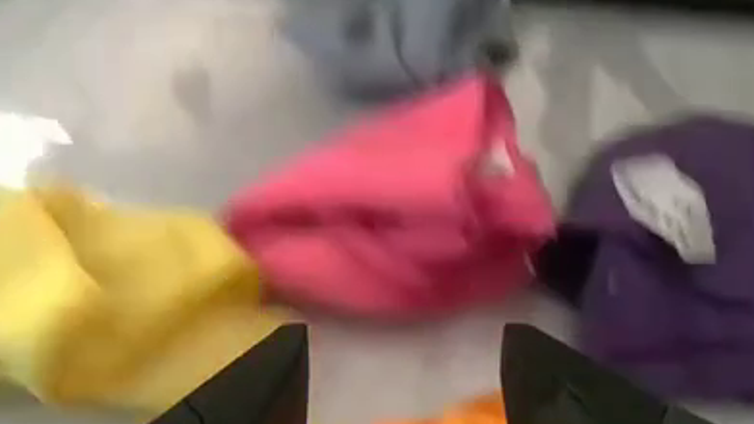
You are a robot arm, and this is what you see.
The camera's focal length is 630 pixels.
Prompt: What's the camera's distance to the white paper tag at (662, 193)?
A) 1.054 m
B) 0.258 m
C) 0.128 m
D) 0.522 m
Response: B)

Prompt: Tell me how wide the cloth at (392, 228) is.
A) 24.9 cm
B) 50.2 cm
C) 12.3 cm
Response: C)

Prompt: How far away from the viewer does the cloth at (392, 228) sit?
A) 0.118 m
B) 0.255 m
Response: B)

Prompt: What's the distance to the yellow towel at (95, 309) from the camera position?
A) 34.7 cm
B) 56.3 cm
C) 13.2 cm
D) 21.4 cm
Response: D)

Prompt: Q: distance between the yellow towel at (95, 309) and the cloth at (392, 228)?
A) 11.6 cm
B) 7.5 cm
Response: A)

